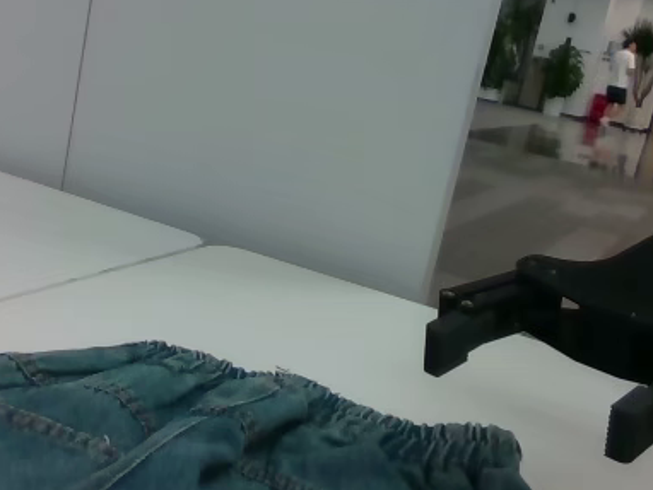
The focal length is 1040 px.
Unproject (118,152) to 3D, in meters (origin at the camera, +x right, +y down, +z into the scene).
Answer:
(-0.204, -0.091, 1.009)

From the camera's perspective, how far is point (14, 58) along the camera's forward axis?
1.03 m

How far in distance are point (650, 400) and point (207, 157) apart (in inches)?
25.01

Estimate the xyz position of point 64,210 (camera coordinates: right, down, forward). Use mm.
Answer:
(-240, -31, 940)

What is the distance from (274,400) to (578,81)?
3905mm

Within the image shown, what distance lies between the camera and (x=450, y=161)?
90.0cm

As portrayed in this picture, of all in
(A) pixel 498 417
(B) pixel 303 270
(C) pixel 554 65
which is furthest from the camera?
(C) pixel 554 65

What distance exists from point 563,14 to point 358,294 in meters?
3.51

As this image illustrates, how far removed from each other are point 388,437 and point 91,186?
0.59m

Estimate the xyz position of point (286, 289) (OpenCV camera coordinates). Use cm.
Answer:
(-3.2, 3.6, 83.9)

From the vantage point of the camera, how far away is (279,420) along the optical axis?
51.5 cm

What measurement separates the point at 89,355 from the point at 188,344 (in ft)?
0.40

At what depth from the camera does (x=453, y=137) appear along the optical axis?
2.936ft

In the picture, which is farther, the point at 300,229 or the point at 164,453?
the point at 300,229

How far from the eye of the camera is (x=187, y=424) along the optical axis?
1.548 feet

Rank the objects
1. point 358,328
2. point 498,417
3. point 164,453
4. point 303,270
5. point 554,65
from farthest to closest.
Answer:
point 554,65, point 303,270, point 358,328, point 498,417, point 164,453

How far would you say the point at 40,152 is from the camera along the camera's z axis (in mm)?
1041

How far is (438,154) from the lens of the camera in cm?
90.2

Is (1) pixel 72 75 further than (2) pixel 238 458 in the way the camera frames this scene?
Yes

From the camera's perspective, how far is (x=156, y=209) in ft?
3.29

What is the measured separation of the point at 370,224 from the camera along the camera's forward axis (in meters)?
0.93

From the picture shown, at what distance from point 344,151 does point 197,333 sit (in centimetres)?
29.6

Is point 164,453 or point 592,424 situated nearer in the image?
point 164,453
